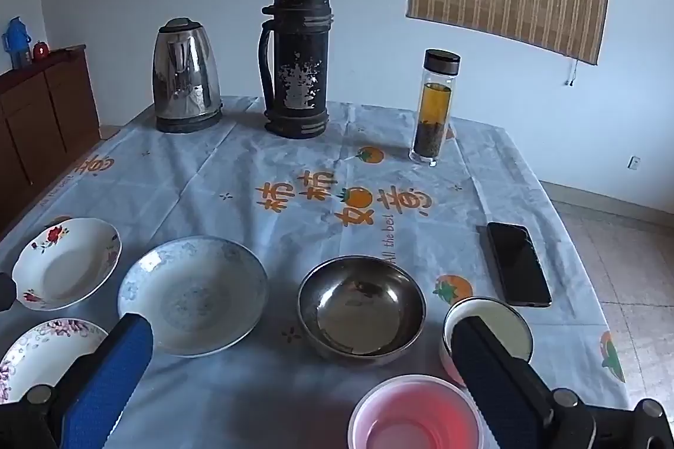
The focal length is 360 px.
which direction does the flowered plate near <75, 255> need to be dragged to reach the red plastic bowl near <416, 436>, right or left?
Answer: Right.
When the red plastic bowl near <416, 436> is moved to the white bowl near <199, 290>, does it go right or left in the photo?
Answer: Left.
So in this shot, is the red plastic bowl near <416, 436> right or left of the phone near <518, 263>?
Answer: Left.
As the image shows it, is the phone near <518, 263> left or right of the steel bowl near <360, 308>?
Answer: Right.
